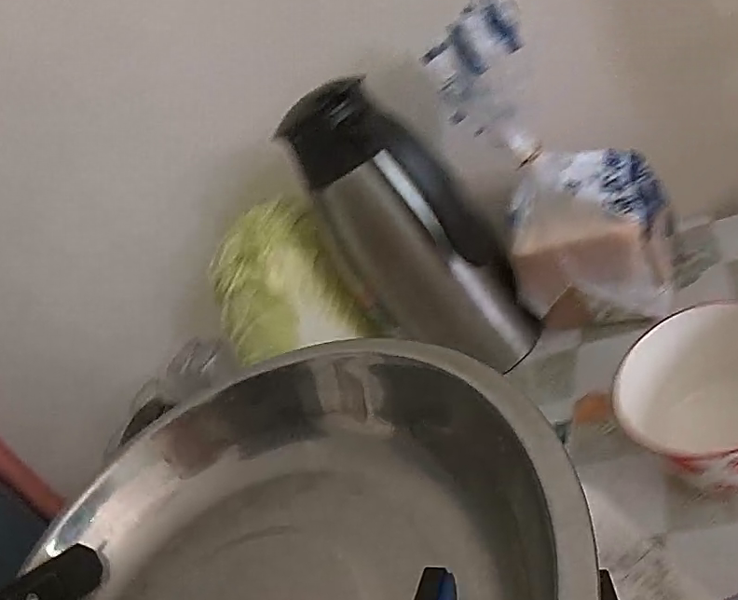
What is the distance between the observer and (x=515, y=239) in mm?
426

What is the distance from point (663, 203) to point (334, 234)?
0.265 meters

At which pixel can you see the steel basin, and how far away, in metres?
[275, 587], 0.148 metres

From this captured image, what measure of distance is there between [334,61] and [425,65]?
10.1 cm

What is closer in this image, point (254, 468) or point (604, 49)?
point (254, 468)

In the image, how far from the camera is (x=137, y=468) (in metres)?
0.200

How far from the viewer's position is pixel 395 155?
1.201 feet

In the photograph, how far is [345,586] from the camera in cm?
13.9

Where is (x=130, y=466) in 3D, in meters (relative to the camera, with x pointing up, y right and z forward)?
(-0.057, -0.094, 0.201)

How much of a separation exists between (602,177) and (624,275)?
7.9 cm

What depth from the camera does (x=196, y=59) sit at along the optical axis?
569mm

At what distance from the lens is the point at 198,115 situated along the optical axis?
0.609 m

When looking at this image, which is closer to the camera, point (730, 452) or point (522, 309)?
point (730, 452)

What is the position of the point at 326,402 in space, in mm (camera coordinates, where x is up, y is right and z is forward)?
(-32, -14, 181)

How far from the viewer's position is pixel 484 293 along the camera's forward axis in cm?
45.7

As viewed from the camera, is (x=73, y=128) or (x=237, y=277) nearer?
(x=237, y=277)

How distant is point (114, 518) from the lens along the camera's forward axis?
0.635 ft

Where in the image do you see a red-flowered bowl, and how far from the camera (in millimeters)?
(711, 392), 310 millimeters

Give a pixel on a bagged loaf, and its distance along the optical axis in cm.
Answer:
(590, 235), 38.6 cm

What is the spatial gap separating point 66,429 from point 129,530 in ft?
3.815
